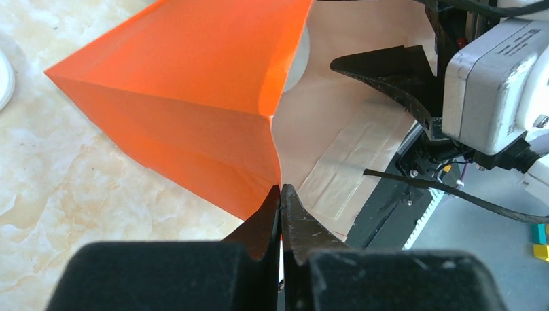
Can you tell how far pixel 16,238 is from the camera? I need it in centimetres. ~27.9 centimetres
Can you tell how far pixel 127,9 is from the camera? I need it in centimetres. ~37.0 centimetres
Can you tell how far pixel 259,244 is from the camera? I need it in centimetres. ~7.7 centimetres
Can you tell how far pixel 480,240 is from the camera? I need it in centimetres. ~56.3 centimetres
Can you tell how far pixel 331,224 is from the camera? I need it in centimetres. ~20.5 centimetres
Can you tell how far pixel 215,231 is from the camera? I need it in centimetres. ~35.8 centimetres
